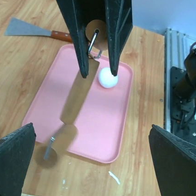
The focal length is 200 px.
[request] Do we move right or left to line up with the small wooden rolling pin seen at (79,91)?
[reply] left
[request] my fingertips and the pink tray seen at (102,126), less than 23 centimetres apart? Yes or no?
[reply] no
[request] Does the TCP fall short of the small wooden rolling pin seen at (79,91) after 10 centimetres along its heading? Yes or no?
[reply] no
